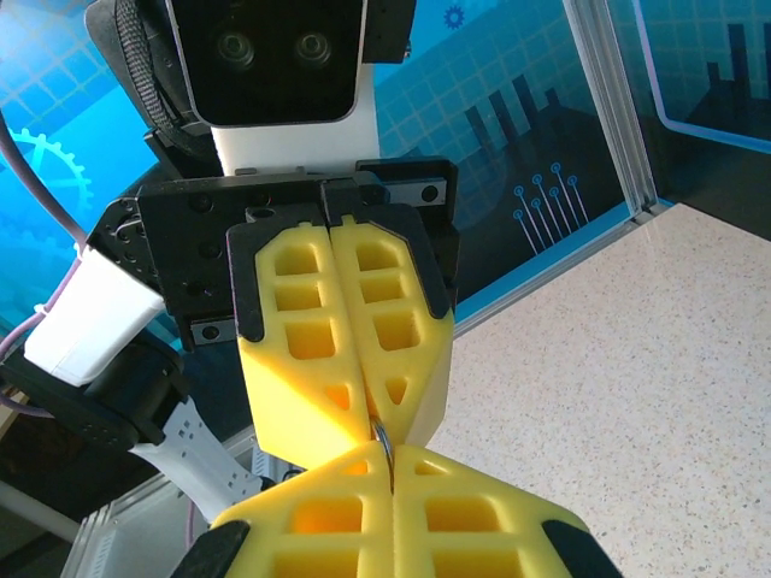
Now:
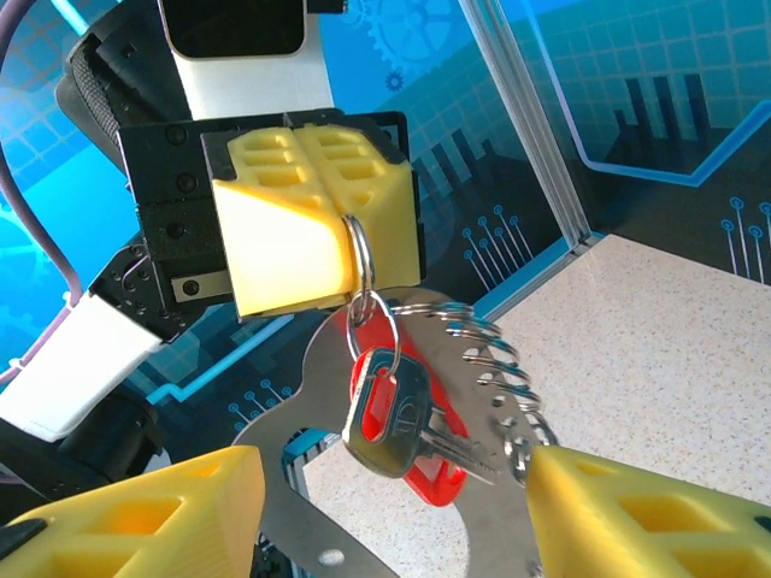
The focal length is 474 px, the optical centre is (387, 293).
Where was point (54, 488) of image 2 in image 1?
[84, 428]
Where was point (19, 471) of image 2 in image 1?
[50, 410]
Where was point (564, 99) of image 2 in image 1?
[648, 45]
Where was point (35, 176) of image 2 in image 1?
[77, 107]
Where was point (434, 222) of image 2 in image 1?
[484, 177]
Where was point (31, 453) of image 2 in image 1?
[59, 396]
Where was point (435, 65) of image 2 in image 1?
out of view
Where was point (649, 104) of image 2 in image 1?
[753, 56]
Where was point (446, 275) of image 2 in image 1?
[491, 234]
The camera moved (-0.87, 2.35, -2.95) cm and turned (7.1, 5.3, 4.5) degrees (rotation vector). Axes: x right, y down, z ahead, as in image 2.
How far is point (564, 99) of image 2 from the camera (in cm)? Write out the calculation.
In image 1: (648, 45)
Lens distortion: small
With the camera's turn undone = (648, 45) rotated by (-7.1, -5.3, -4.5) degrees = (565, 108)
Parallax in y = 108 - 99 = 9 px, too small to triangulate
Estimated depth ≈ 73.7 cm
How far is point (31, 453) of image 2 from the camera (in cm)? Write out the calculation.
In image 1: (59, 396)
Lens distortion: small
With the camera's turn undone = (59, 396) rotated by (-7.1, -5.3, -4.5) degrees = (-13, 501)
Parallax in y = 501 - 453 = 48 px
Pixels from centre = 501 - 293 = 208 px
Depth = (focal length * move down - pixels from centre * move ahead) / parallax = (474 * 2.35 - 208 * (-2.95)) / 48 = (1113.9 - (-613.6)) / 48 = 1727.5 / 48 = 36.0 cm
